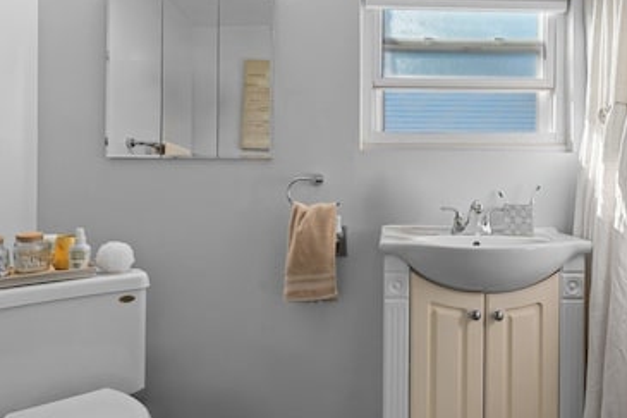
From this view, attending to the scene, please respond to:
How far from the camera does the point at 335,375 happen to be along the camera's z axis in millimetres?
2067

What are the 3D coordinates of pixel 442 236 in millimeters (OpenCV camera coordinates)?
(473, 100, 1828)

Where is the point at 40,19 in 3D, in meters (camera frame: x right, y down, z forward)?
(-1.03, -0.73, 2.20)

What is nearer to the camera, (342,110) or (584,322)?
(584,322)

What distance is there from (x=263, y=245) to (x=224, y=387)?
0.58 metres

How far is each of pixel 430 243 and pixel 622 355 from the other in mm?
632

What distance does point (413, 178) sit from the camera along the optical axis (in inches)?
79.3

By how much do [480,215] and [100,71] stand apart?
1574 millimetres

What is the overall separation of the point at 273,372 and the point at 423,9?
1.58m

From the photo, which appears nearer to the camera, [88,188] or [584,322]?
[584,322]

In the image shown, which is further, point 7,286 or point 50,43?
point 50,43

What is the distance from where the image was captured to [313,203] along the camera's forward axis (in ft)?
6.75

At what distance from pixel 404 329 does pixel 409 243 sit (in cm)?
27

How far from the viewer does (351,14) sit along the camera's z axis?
6.66ft

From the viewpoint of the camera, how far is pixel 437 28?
2.09 m

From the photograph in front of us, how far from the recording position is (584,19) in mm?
1892

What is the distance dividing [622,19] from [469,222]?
874 millimetres

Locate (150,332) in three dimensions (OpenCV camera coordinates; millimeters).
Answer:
(-618, 483, 2162)

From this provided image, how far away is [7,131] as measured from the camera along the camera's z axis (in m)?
2.07

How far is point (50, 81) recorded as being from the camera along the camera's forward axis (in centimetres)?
220

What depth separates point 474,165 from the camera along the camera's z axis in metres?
1.98
